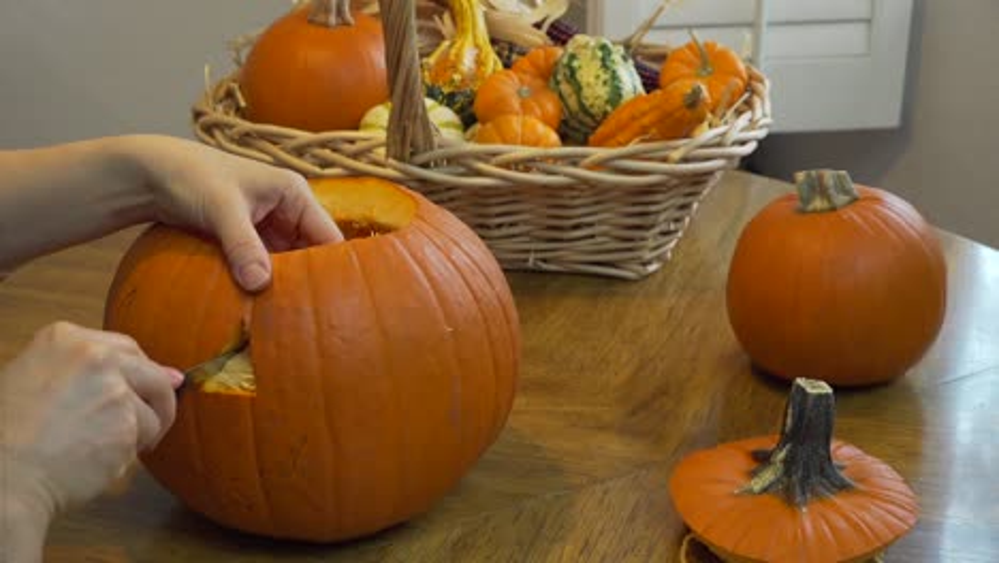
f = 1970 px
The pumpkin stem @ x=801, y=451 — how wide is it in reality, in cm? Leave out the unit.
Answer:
6.7
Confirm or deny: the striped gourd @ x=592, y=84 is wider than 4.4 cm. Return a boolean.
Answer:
True
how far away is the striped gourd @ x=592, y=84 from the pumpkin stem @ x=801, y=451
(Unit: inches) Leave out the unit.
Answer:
24.4
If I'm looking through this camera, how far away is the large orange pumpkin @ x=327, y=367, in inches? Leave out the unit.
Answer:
49.7
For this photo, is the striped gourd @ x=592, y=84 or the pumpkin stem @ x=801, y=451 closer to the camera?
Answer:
pumpkin stem
